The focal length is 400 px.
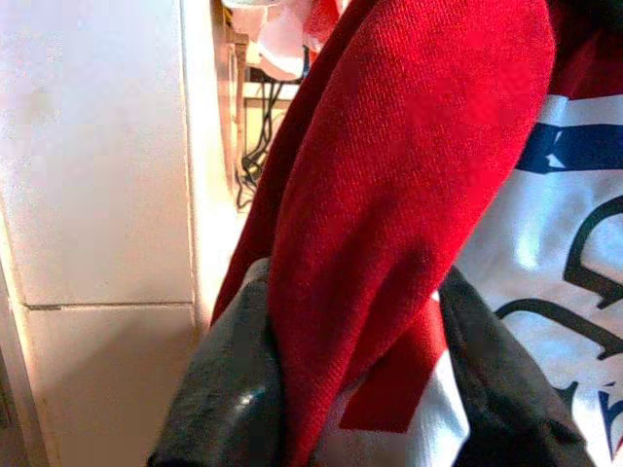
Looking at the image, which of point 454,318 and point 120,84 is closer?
point 454,318

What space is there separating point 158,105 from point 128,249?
97 millimetres

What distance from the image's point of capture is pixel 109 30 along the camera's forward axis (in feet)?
0.720

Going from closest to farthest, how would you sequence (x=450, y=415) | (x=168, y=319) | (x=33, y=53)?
1. (x=450, y=415)
2. (x=33, y=53)
3. (x=168, y=319)

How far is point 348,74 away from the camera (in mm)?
61

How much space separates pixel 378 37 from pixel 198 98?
20.9 centimetres

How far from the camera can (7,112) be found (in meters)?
0.221

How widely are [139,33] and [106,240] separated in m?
0.130

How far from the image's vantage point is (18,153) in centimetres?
23.0

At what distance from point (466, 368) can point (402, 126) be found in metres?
0.038

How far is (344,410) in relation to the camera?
0.194 feet

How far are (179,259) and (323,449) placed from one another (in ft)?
0.777

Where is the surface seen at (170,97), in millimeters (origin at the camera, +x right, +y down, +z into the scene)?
(-87, -82, 238)

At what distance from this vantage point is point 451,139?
0.060 meters

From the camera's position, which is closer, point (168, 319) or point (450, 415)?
point (450, 415)

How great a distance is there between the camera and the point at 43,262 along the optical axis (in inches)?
10.09

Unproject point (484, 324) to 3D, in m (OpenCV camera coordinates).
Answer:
(0.028, 0.015, 0.066)

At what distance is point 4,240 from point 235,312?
25.0 cm

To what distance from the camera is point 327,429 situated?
0.060m

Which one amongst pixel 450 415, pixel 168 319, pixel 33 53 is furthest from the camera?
pixel 168 319

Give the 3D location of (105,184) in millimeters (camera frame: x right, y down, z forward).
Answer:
(-131, -31, 247)

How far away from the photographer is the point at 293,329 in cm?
6.0

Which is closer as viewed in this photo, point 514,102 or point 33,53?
point 514,102
